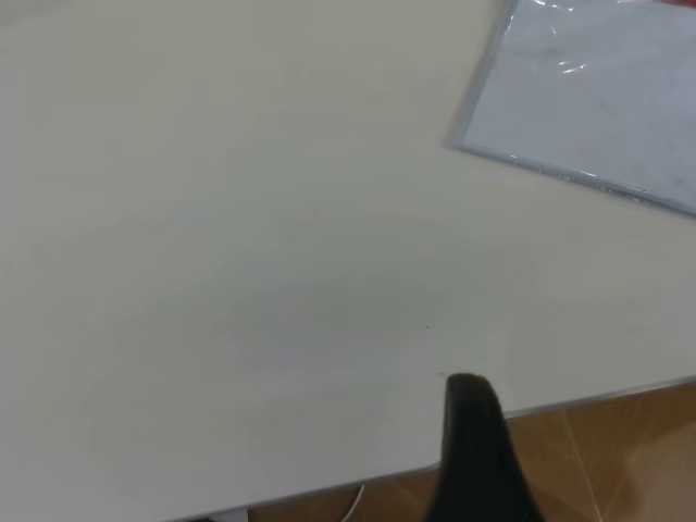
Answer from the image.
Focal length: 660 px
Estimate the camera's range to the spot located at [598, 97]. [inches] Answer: Roughly 22.9 inches.
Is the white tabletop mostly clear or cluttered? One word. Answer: Clear
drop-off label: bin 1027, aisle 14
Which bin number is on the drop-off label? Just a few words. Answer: Bin 1027
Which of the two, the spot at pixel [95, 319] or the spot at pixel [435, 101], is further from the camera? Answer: The spot at pixel [435, 101] sits farther back.
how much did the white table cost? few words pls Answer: Can't tell from the photo
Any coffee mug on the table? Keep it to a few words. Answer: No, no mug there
